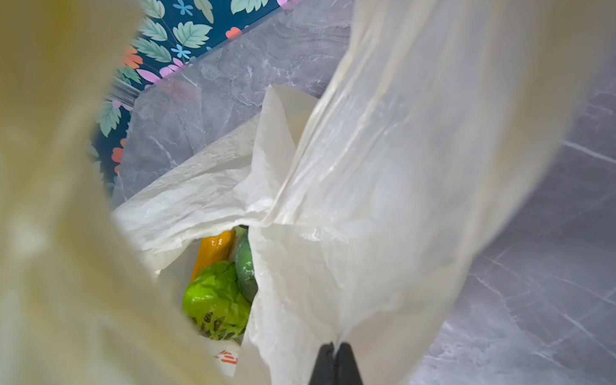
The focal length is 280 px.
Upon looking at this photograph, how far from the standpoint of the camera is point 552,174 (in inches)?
7.29

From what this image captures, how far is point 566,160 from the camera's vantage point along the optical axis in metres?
0.182

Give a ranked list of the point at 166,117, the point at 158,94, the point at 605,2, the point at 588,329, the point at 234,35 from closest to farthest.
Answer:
the point at 588,329 → the point at 605,2 → the point at 234,35 → the point at 166,117 → the point at 158,94

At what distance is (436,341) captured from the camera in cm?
20.2

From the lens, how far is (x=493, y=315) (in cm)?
18.5

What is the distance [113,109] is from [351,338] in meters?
0.768

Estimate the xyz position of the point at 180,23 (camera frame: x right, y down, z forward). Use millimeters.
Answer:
(-218, -274, 519)

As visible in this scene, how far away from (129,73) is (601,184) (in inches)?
31.14

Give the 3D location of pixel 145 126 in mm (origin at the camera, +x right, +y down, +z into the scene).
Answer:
(-322, -125, 607)

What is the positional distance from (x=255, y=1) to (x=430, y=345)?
50.0 cm

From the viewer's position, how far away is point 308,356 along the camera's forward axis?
155 millimetres

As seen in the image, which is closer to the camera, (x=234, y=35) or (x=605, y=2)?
(x=605, y=2)

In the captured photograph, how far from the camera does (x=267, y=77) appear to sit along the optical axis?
1.341ft

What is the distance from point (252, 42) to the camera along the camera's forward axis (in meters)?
0.452

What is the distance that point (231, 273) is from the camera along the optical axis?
288mm

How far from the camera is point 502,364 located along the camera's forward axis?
0.579 ft

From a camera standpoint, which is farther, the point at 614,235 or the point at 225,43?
the point at 225,43

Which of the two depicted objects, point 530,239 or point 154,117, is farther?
point 154,117

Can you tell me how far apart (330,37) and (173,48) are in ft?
1.213

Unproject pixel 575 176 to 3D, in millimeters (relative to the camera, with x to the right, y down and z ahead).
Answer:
(182, -10, 177)

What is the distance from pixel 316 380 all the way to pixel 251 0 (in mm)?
518

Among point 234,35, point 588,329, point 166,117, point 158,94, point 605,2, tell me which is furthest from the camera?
point 158,94
